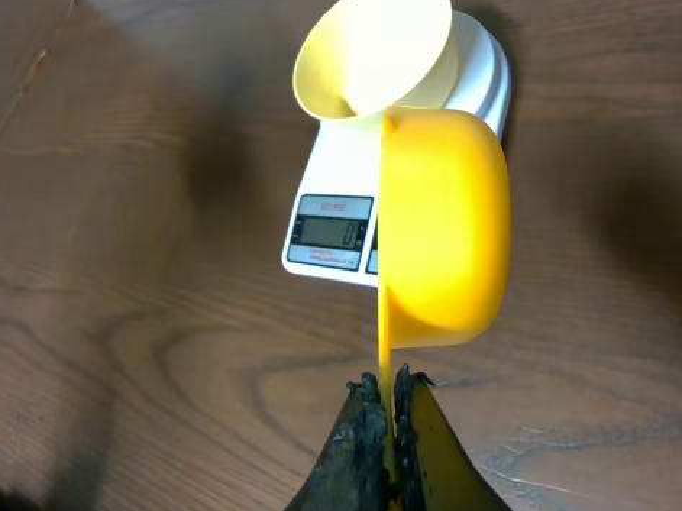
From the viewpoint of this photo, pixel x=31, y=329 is 55.1 cm away.
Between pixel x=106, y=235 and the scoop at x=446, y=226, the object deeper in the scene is pixel x=106, y=235.
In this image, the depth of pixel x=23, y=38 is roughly 84.9 cm.
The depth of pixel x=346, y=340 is 33.2 cm.
